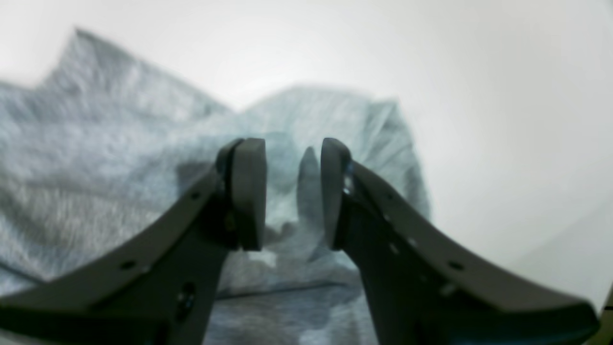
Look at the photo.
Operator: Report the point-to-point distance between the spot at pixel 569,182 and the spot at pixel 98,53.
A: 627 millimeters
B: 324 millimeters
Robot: B: 324 millimeters
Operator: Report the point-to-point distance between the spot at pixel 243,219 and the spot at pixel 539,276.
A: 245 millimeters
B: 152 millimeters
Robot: A: 245 millimeters
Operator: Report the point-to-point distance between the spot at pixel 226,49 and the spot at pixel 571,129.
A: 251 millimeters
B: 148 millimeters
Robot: A: 251 millimeters
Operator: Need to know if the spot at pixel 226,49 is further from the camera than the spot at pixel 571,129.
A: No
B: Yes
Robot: A: No
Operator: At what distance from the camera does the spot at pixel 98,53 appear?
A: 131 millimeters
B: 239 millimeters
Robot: A: 131 millimeters
